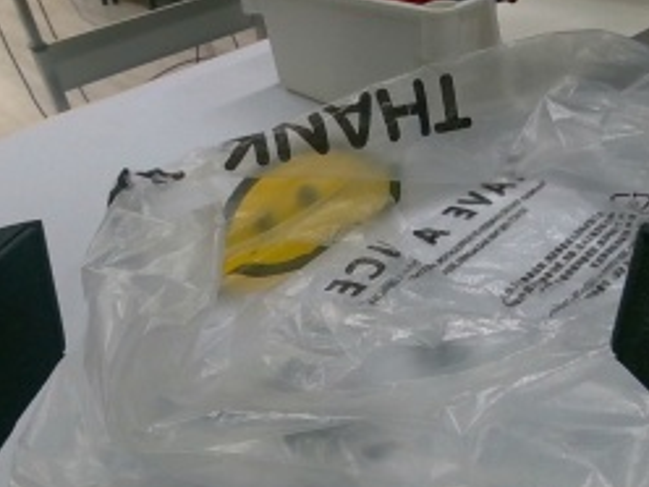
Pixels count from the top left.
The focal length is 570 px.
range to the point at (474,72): 281 millimetres.
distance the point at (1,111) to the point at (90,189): 1798 millimetres.
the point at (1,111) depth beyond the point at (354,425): 1645 millimetres.
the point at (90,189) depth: 339 millimetres.
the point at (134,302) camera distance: 170 millimetres.
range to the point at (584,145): 291 millimetres.
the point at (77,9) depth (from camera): 2510 millimetres.
